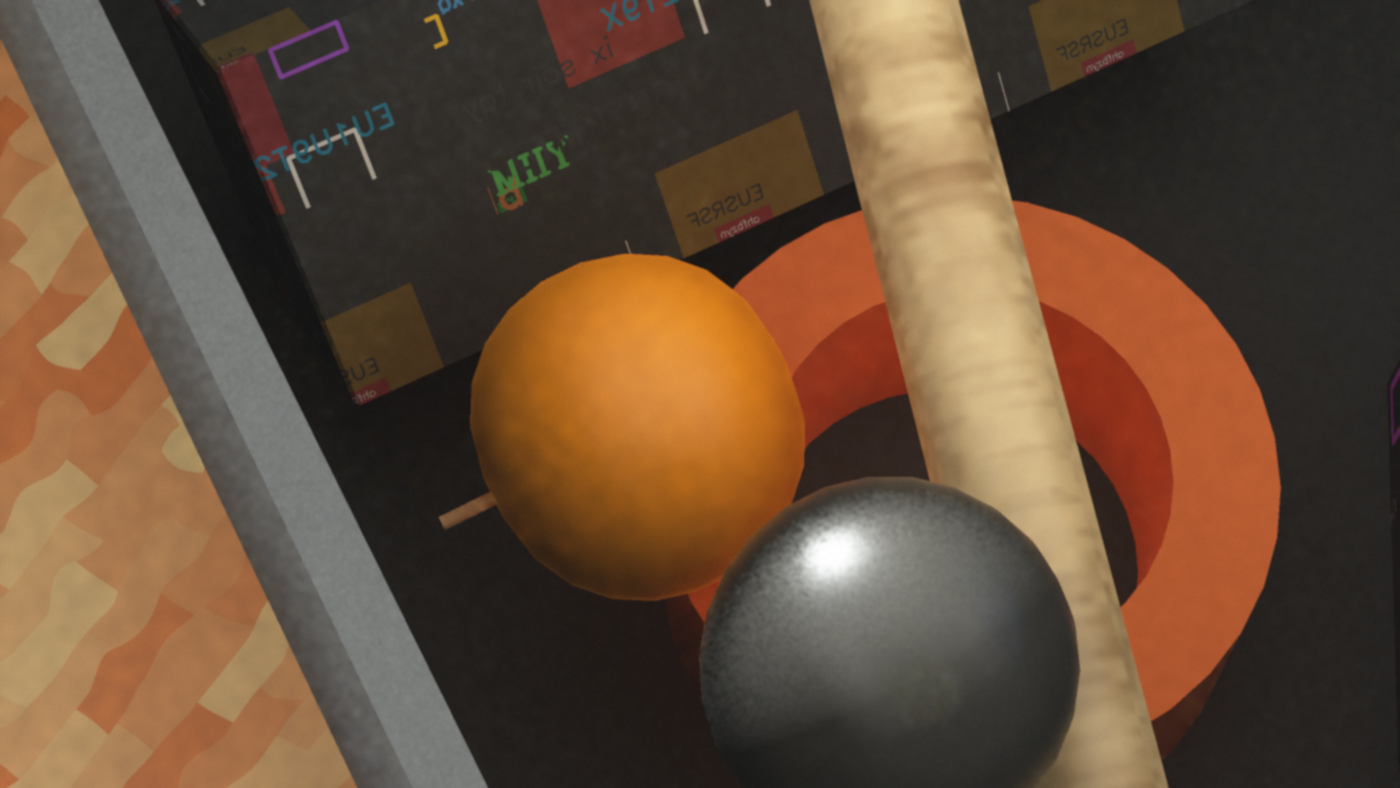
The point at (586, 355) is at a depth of 49.2 centimetres.
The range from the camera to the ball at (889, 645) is 41.3 centimetres.
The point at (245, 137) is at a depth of 53.0 centimetres.
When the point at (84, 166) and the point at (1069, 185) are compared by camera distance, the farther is the point at (1069, 185).
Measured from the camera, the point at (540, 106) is 54.7 centimetres away.
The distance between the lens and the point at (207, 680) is 58.4 centimetres.
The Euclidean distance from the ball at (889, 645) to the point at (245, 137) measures 17.9 centimetres.
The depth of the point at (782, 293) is 56.2 centimetres.
